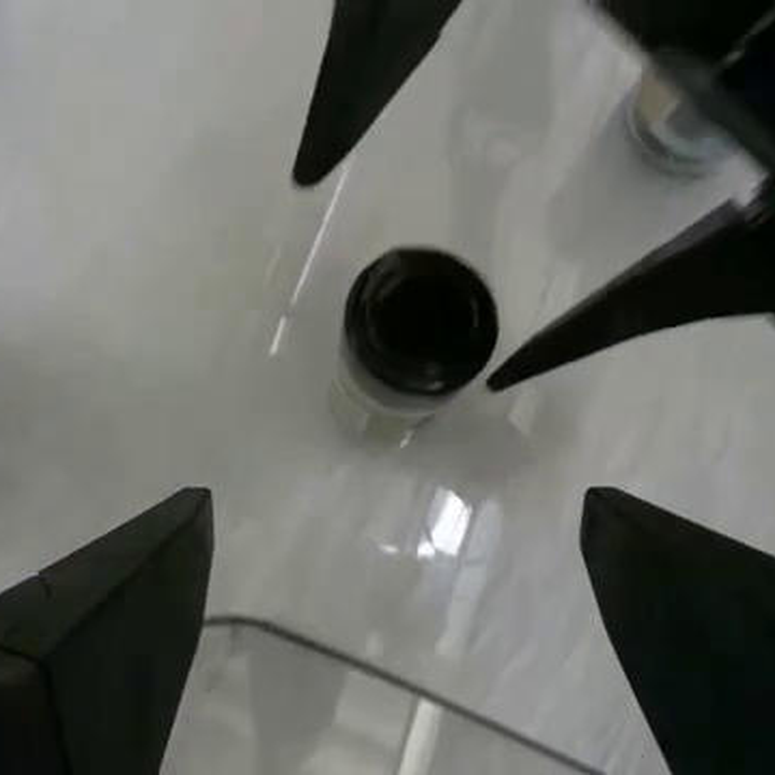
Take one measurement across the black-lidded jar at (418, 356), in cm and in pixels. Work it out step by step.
True size ≈ 4.2 cm
Edge pixels: (351, 289), (456, 394)
Size in the image = √((456 − 351)² + (394 − 289)²) = 148 px
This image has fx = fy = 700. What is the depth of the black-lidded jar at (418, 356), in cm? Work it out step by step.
Depth = focal length × true size / size in the image = 700 × 4.2 / 148 = 19.9 cm
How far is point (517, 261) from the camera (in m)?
0.32
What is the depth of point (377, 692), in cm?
27.5
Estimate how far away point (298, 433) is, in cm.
29.5
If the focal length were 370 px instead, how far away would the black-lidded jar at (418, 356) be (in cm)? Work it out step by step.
Depth = focal length × true size / size in the image = 370 × 4.2 / 148 = 10.5 cm
